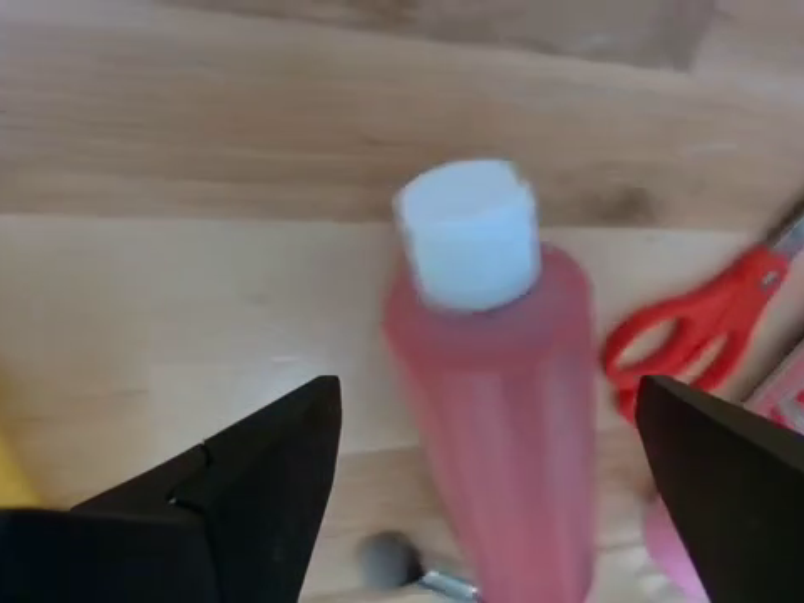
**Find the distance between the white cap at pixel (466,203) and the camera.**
105 mm from the camera.

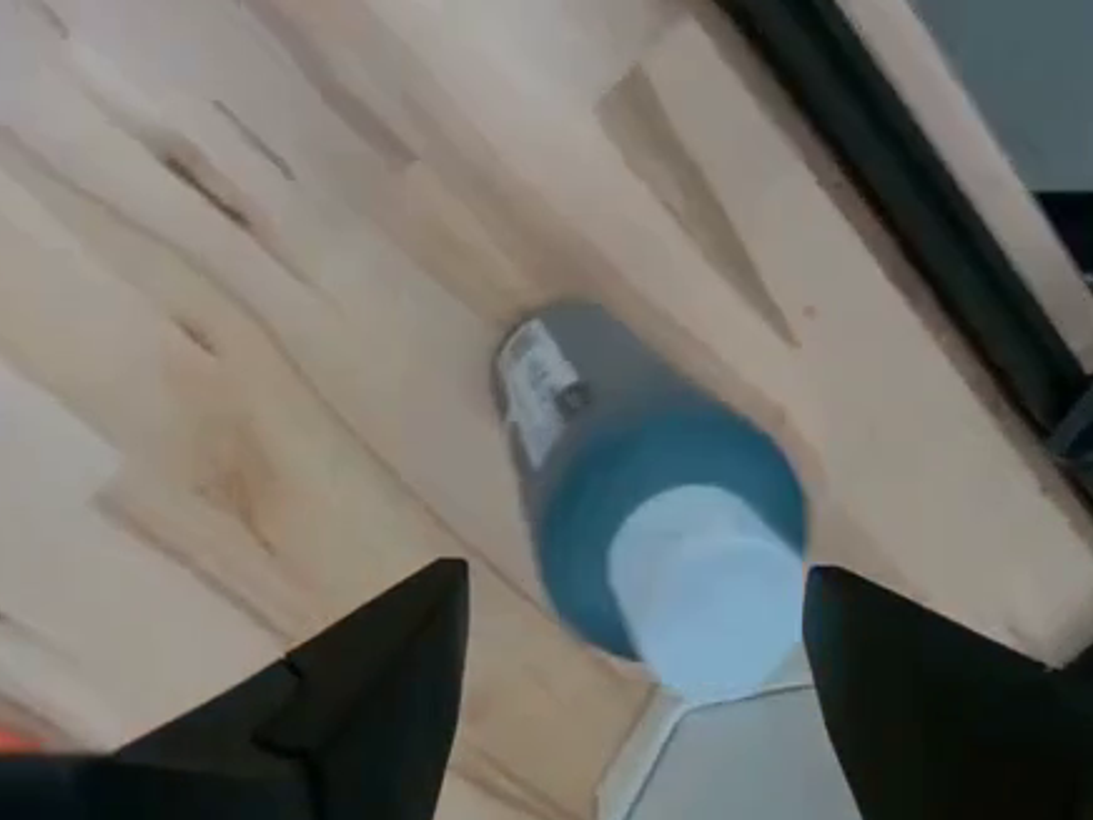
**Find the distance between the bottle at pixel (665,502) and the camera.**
119 mm from the camera.

